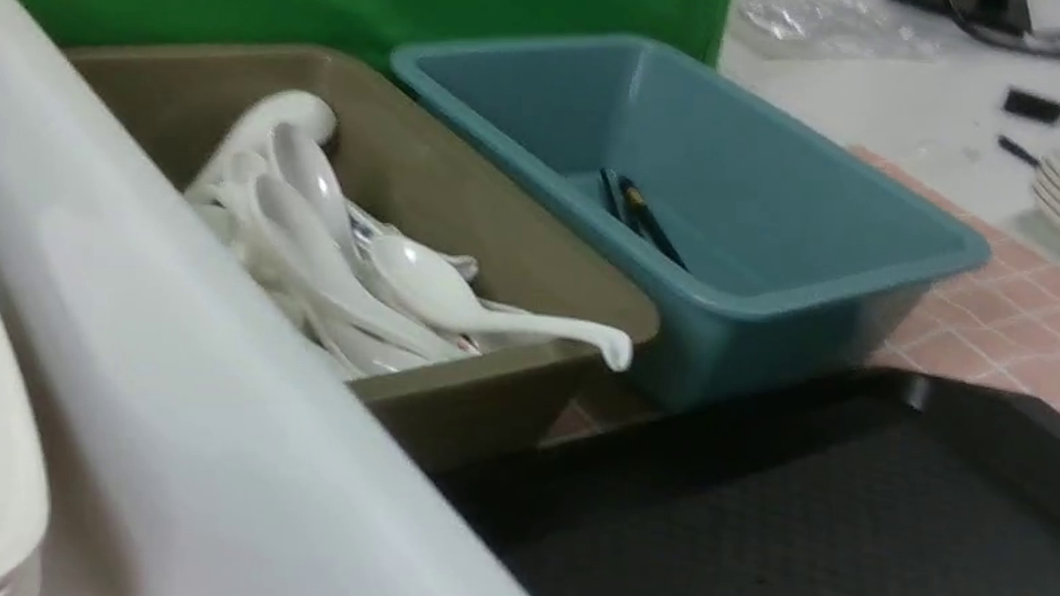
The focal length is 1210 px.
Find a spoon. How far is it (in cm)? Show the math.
Position in the image: (311, 263)
Endpoints: (247, 193), (405, 348)
Apparent size = √((405 - 247)² + (348 - 193)²) = 221 px
True size ≈ 9.7 cm
Distance = focal length · true size / apparent size = 1210 · 9.7 / 221 = 53.1 cm
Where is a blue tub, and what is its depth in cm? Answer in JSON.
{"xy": [812, 243], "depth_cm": 76.0}
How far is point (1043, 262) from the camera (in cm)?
92.4
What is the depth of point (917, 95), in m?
1.231
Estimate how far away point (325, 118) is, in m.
0.667
